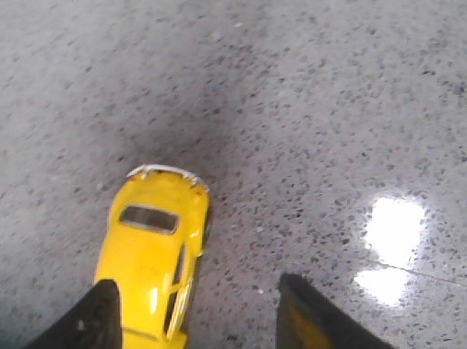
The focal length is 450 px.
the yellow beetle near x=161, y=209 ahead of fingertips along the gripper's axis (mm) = 89
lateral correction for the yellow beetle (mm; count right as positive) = -13
